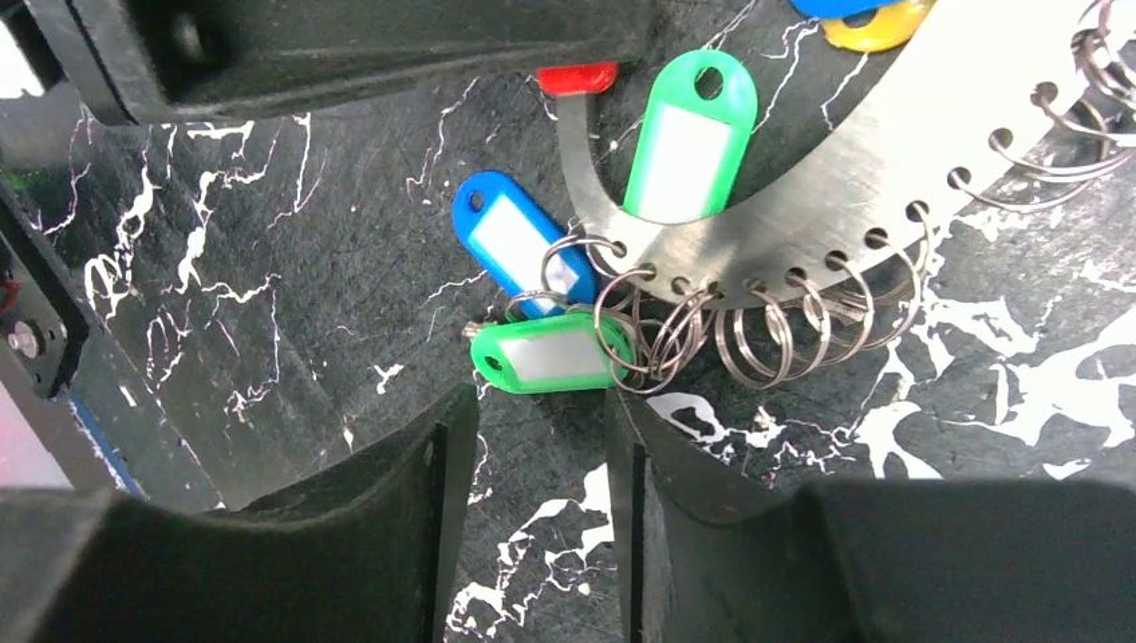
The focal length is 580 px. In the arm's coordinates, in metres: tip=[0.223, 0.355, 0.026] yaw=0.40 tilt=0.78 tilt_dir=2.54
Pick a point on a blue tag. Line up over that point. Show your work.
Blue tag: pixel (507, 231)
Where the gripper would land: (548, 390)
Gap right in the picture ≈ -0.012 m
Gap up in the picture ≈ 0.042 m
Picture right, in the arm's axes = (cos(yaw), sin(yaw)) = (cos(0.40), sin(0.40)) = (0.921, 0.389)
Picture up, in the arm's axes = (-sin(yaw), cos(yaw)) = (-0.389, 0.921)
Move = gap right · picture right + gap up · picture up = -0.012 · (0.921, 0.389) + 0.042 · (-0.389, 0.921) = (-0.027, 0.034) m
Goal = tip + move = (0.223, 0.355) + (-0.027, 0.034) = (0.196, 0.389) m
Distance to move = √((-0.027)² + 0.034²) = 0.043 m
Lined up to begin with (within 0.02 m)? 0.043 ≥ 0.02, so no
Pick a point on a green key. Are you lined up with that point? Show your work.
Green key: pixel (537, 355)
Where the gripper would land: (548, 390)
Gap right in the picture ≈ -0.001 m
Gap up in the picture ≈ 0.010 m
Picture right, in the arm's axes = (cos(yaw), sin(yaw)) = (cos(0.40), sin(0.40)) = (0.921, 0.389)
Picture up, in the arm's axes = (-sin(yaw), cos(yaw)) = (-0.389, 0.921)
Move = gap right · picture right + gap up · picture up = -0.001 · (0.921, 0.389) + 0.010 · (-0.389, 0.921) = (-0.005, 0.009) m
Goal = tip + move = (0.223, 0.355) + (-0.005, 0.009) = (0.218, 0.364) m
Distance to move = √((-0.005)² + 0.009²) = 0.010 m
Lined up (within 0.02 m)? 0.010 < 0.02, so yes
